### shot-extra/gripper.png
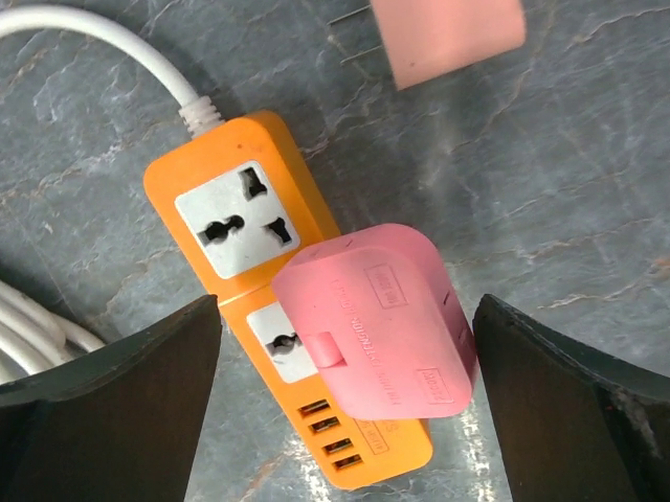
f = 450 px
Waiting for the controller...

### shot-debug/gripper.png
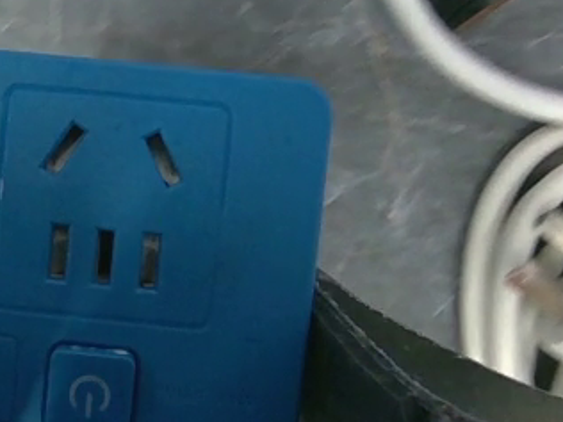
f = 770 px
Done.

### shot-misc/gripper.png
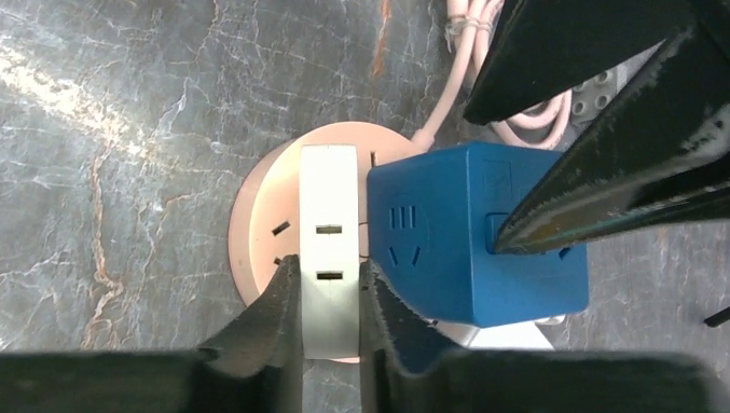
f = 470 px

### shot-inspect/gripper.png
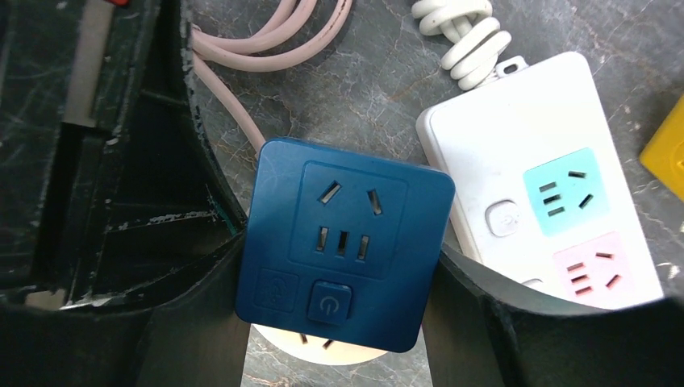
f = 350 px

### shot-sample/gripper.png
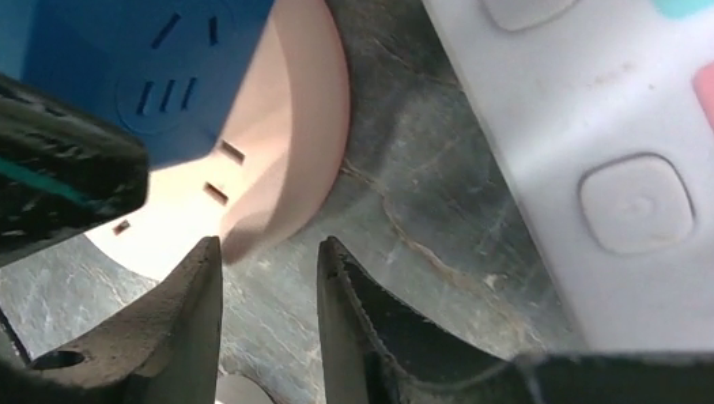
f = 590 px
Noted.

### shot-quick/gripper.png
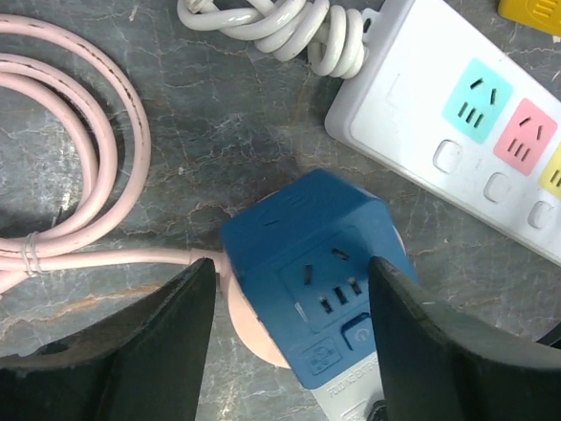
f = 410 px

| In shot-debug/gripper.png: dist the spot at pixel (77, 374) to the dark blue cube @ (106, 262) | 1.6 cm. |
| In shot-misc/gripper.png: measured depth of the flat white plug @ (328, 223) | 13.1 cm. |
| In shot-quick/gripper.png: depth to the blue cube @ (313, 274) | 14.2 cm. |
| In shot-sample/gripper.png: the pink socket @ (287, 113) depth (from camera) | 13.6 cm. |
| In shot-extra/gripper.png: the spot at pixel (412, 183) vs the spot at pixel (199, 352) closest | The spot at pixel (199, 352). |
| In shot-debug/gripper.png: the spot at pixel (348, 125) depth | 21.2 cm. |
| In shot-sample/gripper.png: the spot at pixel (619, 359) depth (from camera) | 3.7 cm. |
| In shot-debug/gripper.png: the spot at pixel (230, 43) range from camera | 20.3 cm. |
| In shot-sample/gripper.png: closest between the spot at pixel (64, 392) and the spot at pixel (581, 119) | The spot at pixel (64, 392). |
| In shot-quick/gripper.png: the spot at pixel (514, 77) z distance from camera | 21.2 cm. |
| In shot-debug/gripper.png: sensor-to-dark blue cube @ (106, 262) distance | 10.3 cm. |
